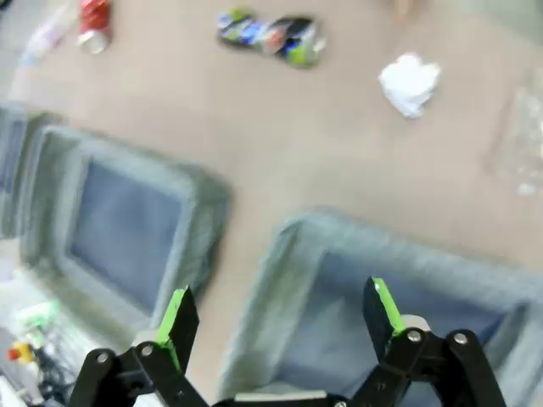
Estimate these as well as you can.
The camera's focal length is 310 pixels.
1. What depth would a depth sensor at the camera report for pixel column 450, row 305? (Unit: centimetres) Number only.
25.8
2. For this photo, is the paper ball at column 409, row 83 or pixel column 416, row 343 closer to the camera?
pixel column 416, row 343
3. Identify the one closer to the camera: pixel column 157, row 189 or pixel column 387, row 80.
pixel column 387, row 80
